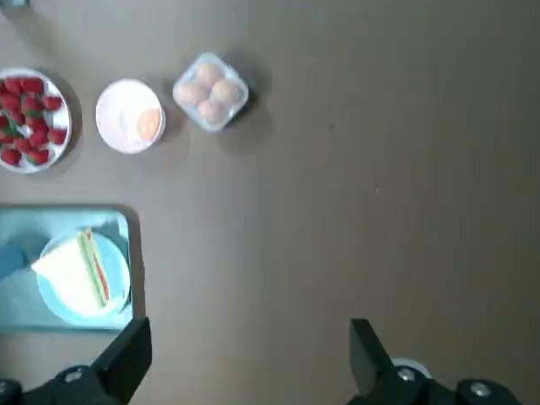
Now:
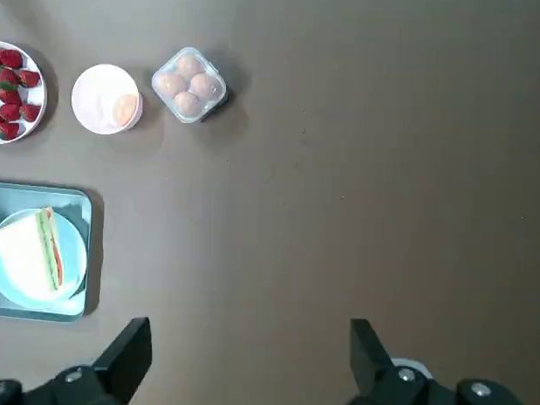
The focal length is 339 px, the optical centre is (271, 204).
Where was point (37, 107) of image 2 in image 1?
[64, 131]
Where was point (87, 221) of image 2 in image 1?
[125, 238]
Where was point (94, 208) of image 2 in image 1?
[130, 224]
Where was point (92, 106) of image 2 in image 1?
[116, 123]
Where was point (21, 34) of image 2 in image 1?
[39, 58]
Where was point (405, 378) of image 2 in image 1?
on the gripper
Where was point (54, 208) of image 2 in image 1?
[93, 228]
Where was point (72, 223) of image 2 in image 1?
[112, 242]
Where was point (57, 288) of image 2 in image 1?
[105, 305]
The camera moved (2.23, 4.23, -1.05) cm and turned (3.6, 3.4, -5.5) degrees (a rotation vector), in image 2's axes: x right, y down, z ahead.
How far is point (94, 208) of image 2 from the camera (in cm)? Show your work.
Same point in image 1: (130, 224)
Lens distortion: small
Without the rotation = (130, 224) rotated by (-3.6, -3.4, 5.5) degrees = (103, 231)
Disparity in y = 231 − 208 = 23 px
Pixels from centre = 231 − 204 = 27 px
Depth = (focal length × move down − pixels from centre × move ahead) ÷ disparity = (339 × 4.23 − 27 × (-1.05)) ÷ 23 = (1433.97 − (-28.35)) ÷ 23 = 1462.32 ÷ 23 = 63.6 cm
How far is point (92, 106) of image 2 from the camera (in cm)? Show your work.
Same point in image 1: (116, 123)
Lens distortion: small
Without the rotation = (116, 123) rotated by (-3.6, -3.4, 5.5) degrees = (101, 128)
Disparity in y = 128 − 106 = 22 px
Pixels from centre = 128 − 204 = -76 px
Depth = (focal length × move down − pixels from centre × move ahead) ÷ disparity = (339 × 4.23 − (-76) × (-1.05)) ÷ 22 = (1433.97 − 79.8) ÷ 22 = 1354.17 ÷ 22 = 61.6 cm
